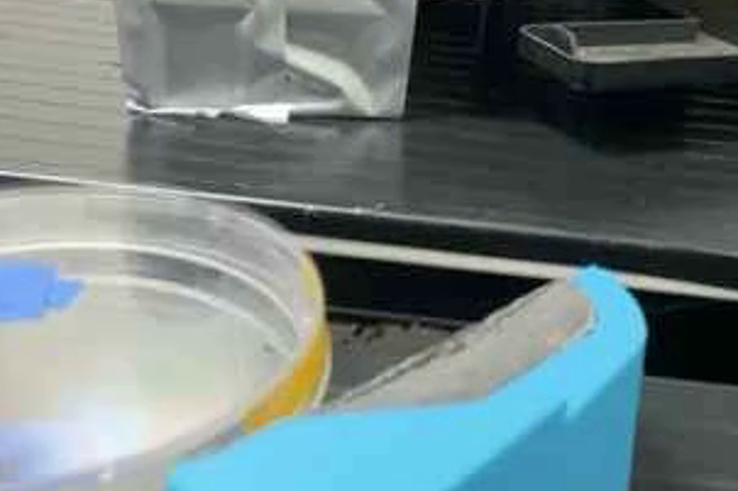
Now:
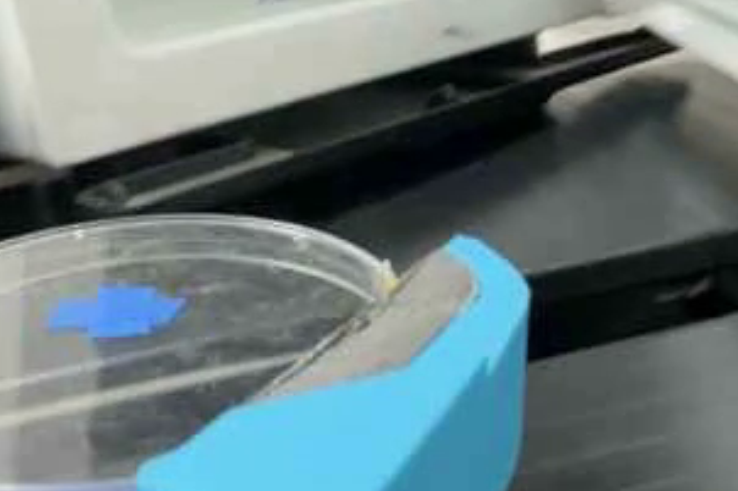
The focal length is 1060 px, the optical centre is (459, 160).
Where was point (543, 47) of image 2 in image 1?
out of view
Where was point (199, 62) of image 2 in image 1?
out of view
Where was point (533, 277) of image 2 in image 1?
out of view
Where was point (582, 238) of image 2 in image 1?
out of view
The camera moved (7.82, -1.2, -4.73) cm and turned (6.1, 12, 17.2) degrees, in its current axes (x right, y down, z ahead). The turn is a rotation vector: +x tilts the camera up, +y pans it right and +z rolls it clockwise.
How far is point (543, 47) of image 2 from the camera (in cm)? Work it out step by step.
In image 1: out of view, so can't triangulate
Depth: about 57.8 cm
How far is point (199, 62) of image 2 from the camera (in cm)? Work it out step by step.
In image 1: out of view, so can't triangulate
Depth: about 41.5 cm
